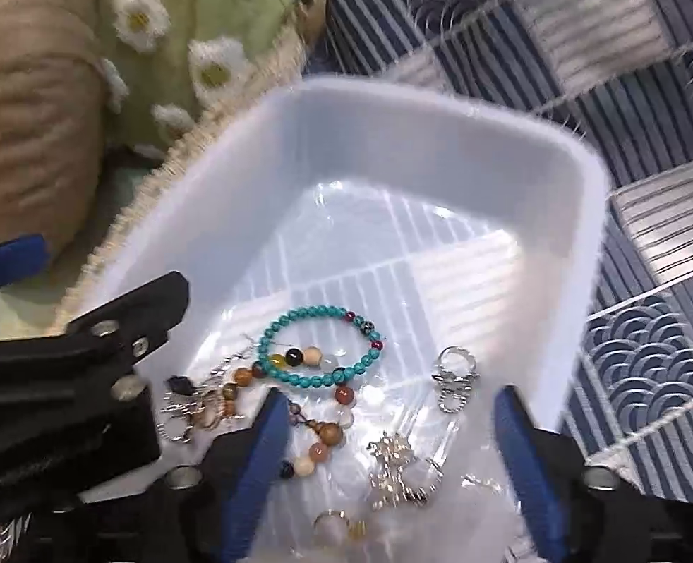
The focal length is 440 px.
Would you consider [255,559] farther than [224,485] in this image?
Yes

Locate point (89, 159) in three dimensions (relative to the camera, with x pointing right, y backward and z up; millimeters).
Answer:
(-160, -227, 74)

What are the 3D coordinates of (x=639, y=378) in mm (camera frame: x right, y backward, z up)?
(159, -194, -54)

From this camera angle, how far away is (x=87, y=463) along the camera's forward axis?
0.076 meters

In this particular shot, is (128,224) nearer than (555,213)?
No

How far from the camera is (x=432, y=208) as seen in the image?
0.909 ft

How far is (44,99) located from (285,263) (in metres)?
0.176

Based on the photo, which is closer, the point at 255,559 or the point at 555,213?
the point at 255,559

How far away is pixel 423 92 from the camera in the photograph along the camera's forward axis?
24.0cm

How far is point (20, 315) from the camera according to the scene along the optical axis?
0.293m

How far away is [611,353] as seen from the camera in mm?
206

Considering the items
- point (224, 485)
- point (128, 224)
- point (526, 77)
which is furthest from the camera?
point (128, 224)

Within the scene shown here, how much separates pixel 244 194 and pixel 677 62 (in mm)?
273

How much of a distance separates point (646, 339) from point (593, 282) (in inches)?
3.52

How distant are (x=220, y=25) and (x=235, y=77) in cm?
3.5

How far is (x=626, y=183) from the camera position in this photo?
9.39 inches

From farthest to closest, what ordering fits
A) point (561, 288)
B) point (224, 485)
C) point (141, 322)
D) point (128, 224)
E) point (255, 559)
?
point (128, 224) → point (255, 559) → point (561, 288) → point (141, 322) → point (224, 485)

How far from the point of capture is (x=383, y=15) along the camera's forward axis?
0.254 metres

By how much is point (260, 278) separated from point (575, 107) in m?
0.226

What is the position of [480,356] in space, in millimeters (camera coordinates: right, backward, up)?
(71, -221, -40)

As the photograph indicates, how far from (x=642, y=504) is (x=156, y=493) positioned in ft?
0.307

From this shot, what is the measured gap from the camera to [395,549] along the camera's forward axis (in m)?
0.175

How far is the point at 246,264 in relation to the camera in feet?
0.888
